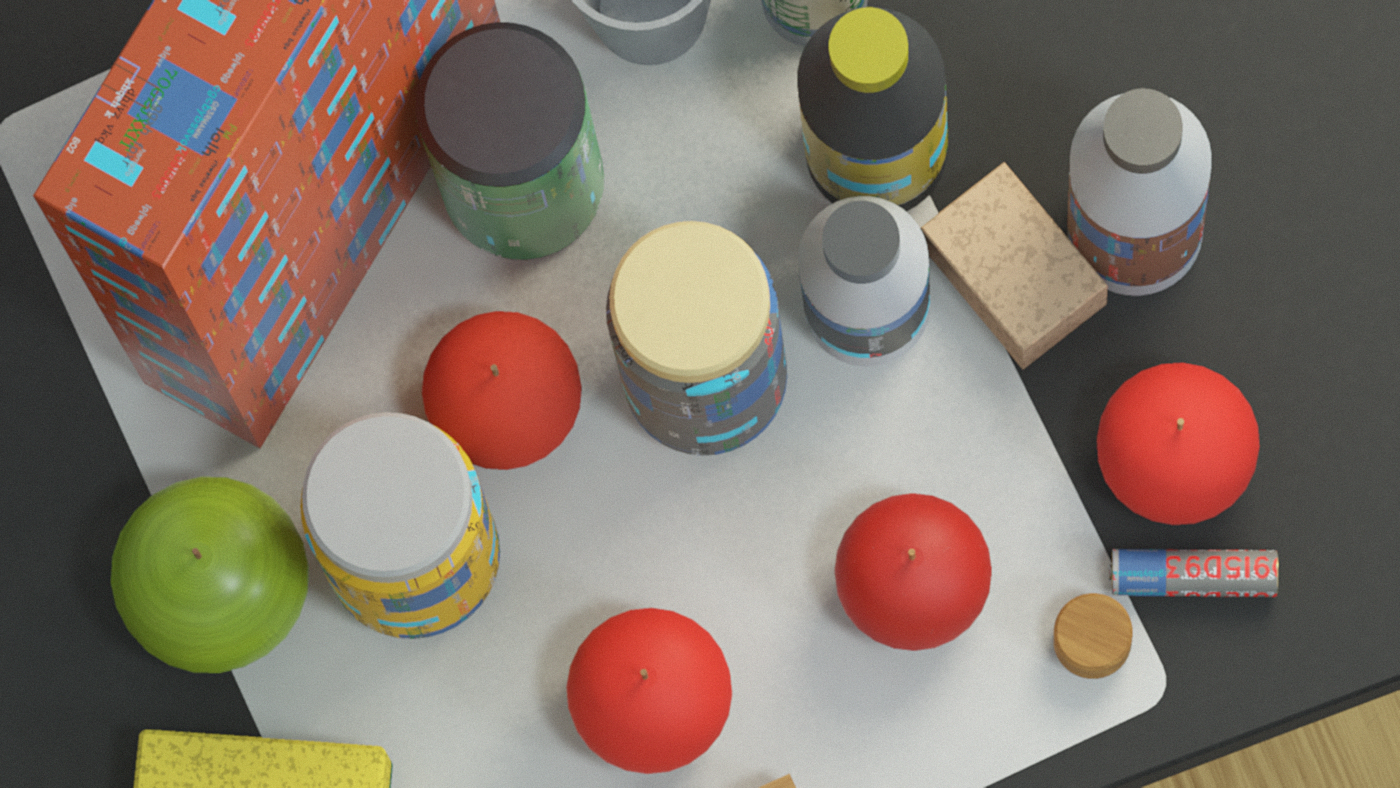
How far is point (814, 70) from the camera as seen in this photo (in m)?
2.383

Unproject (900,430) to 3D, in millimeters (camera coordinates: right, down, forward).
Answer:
(80, 15, 2469)

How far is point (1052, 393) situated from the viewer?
247.0 centimetres

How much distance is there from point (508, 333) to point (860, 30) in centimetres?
19.4

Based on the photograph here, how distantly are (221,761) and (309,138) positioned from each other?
274 millimetres

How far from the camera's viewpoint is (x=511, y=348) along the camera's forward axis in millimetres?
2426

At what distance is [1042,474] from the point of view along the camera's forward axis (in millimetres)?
2462

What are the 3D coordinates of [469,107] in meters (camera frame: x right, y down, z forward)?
(-0.089, -0.110, 2.381)

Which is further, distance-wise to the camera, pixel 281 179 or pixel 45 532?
pixel 45 532

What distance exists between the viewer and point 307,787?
2.416m

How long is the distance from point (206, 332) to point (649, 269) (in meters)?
0.174

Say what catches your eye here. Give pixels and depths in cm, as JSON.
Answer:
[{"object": "cylinder", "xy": [1093, 636], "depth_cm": 242.5}, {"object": "jar", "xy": [697, 338], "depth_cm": 234.3}]

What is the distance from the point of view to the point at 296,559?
2.417 meters

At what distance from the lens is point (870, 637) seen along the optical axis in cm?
242.4

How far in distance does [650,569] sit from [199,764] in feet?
0.643

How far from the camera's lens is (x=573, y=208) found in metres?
2.448

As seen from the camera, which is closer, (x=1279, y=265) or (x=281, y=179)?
(x=281, y=179)

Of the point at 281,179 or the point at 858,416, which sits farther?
the point at 858,416
